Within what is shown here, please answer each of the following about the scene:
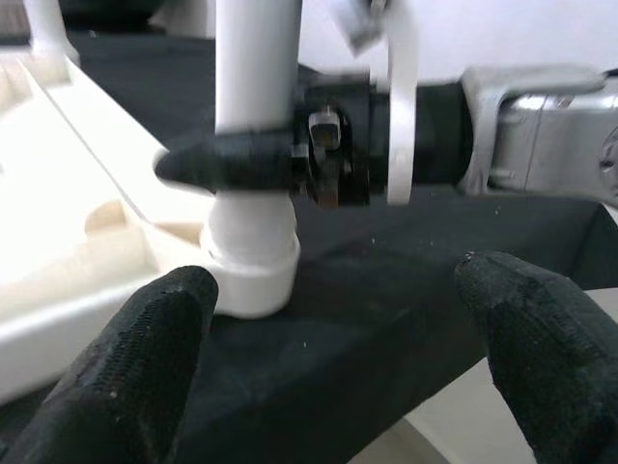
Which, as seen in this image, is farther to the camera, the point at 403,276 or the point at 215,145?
the point at 403,276

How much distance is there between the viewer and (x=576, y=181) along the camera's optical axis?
0.16 m

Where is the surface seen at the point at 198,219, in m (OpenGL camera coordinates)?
(-0.070, 0.007, -0.245)

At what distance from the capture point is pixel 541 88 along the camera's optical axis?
0.16m

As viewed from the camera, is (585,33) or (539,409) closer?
(539,409)

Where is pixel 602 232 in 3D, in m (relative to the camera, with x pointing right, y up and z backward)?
(0.291, -0.001, -0.392)

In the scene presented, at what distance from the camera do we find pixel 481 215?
37.5 cm

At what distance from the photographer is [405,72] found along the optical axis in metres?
0.16

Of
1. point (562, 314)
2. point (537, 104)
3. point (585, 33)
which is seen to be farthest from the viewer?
point (585, 33)

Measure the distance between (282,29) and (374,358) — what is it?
0.18m

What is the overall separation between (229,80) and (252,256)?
9.1 centimetres

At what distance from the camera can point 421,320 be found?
258 millimetres

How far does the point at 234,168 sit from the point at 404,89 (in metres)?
0.08

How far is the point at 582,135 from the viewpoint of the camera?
0.15 metres

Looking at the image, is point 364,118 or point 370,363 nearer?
point 364,118

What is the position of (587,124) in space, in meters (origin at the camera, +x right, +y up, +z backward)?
(0.107, 0.041, -0.152)

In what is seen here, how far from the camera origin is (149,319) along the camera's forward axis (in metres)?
0.07

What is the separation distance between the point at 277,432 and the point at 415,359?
106 mm

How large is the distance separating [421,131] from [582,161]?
65mm

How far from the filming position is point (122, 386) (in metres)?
0.06

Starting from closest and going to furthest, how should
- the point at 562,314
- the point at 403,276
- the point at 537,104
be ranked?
the point at 562,314
the point at 537,104
the point at 403,276

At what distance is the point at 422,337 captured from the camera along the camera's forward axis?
25.9 cm

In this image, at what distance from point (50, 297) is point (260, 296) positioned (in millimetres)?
108
